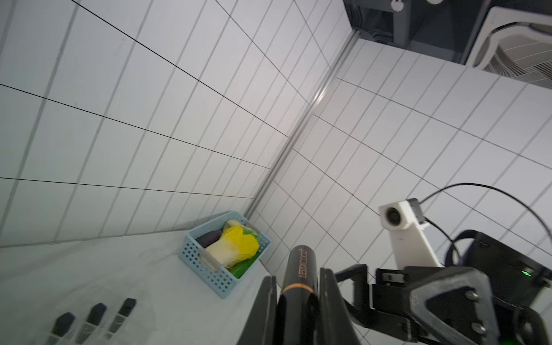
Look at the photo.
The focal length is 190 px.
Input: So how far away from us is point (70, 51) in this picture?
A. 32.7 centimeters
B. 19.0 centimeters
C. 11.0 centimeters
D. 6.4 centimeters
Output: A.
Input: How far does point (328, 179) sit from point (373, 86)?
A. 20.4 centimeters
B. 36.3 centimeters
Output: B.
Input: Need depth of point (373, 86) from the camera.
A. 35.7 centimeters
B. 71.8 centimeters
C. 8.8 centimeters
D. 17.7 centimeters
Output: B.
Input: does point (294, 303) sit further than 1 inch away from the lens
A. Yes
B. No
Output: A.
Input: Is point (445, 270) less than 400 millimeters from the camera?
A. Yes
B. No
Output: A.
